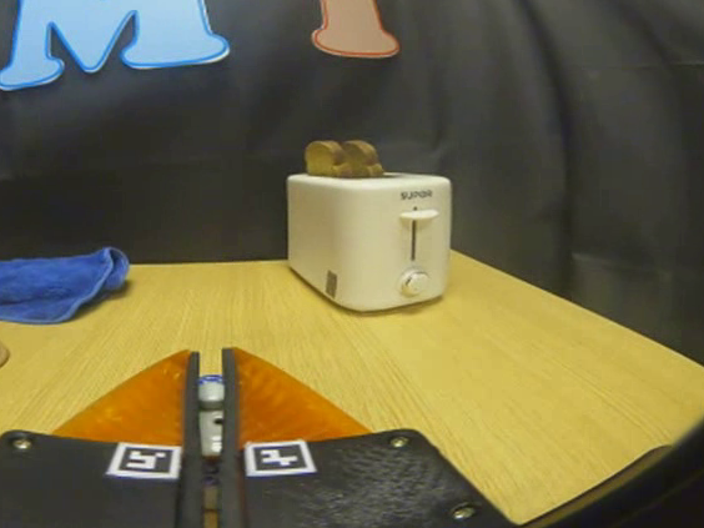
**Which object lies further away from the lens, the spot at pixel 327,436 or the spot at pixel 187,29?**
spot at pixel 187,29

**How far away does the teapot lid at 209,392 sit from the point where this was shot? [millimeters]**
107

**Estimate the distance from the camera to the spot at pixel 86,40. [millimeters]**
361

